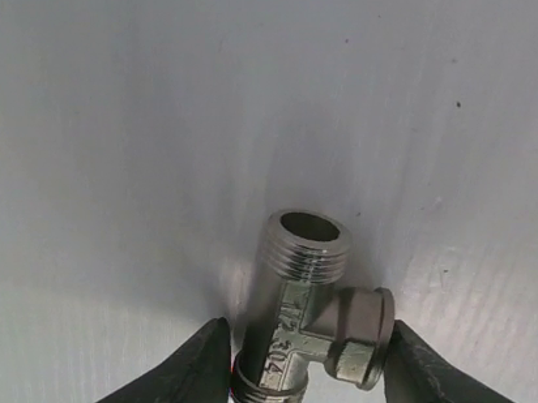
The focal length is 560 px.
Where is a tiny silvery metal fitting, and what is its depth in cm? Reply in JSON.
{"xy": [323, 324], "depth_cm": 13.2}
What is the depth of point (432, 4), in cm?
11.4
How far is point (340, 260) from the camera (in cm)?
12.8
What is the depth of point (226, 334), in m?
0.138
